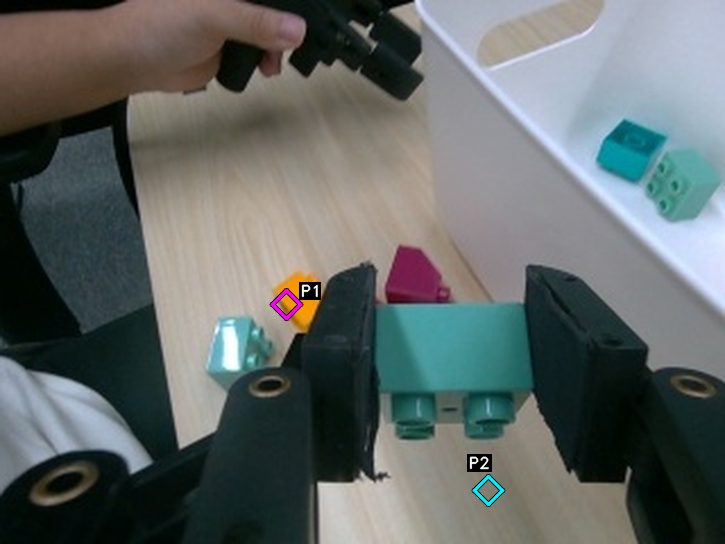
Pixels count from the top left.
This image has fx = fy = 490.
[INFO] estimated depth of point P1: 27.1 centimeters
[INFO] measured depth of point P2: 23.0 centimeters
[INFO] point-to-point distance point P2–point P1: 13.9 centimeters
